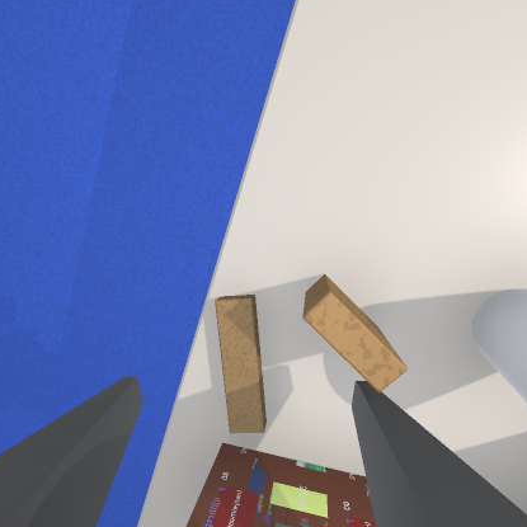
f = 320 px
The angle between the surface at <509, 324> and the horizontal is 82°.
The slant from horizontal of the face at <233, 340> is 0°.
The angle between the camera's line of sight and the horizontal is 80°.
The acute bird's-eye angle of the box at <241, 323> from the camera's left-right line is 85°.
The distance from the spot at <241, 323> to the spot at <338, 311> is 62 mm.
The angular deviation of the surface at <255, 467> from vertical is 0°.
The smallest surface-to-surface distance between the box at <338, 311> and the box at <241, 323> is 26 mm.
